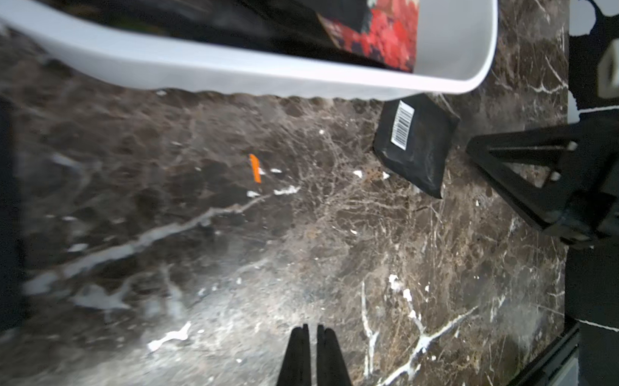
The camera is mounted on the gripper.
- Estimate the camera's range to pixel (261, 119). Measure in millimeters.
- 146 mm from the camera.
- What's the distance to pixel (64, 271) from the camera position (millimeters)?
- Close to 105 mm.
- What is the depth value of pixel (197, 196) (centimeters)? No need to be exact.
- Roughly 13 cm.
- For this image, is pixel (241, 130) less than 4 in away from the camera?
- no
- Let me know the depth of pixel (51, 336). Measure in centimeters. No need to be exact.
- The camera is 10 cm from pixel (51, 336).
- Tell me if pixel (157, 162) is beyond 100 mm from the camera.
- yes
